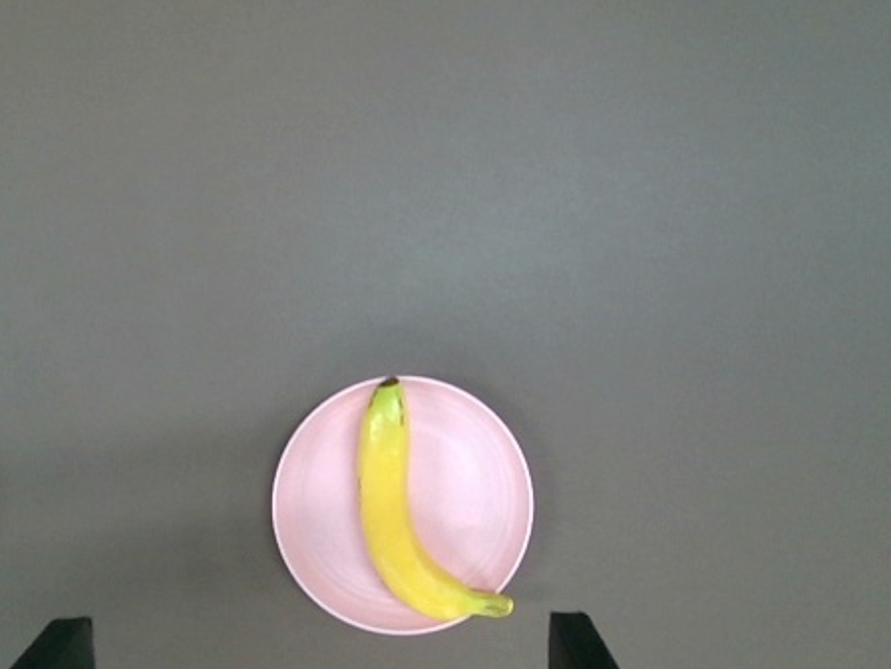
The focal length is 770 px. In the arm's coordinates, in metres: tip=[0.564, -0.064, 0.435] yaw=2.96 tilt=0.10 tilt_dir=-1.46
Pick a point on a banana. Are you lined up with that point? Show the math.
Banana: at (410, 572)
Spot straight below the gripper: (368, 414)
Error right in the picture: about 0.030 m
Error up in the picture: about -0.119 m
Picture right, in the arm's axes = (cos(yaw), sin(yaw)) = (cos(2.96), sin(2.96)) = (-0.984, 0.181)
Picture up, in the arm's axes = (-sin(yaw), cos(yaw)) = (-0.181, -0.984)
Move = error right * picture right + error up * picture up = 0.030 * (-0.984, 0.181) + (-0.119) * (-0.181, -0.984) = (-0.008, 0.123) m
Goal = tip + move = (0.564, -0.064) + (-0.008, 0.123) = (0.556, 0.059) m
Length of the move = sqrt((-0.008)^2 + 0.123^2) = 0.123 m
Lined up (within 0.02 m)? 0.123 >= 0.02, so no
